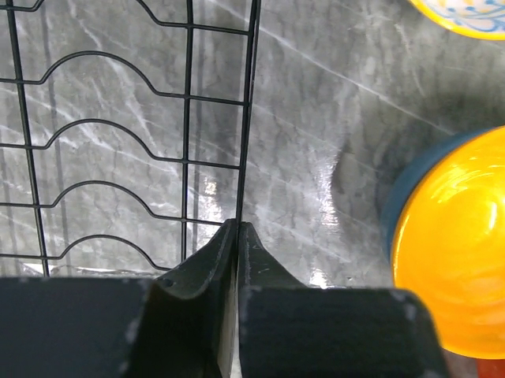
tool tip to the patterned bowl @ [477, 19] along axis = 7.1 centimeters
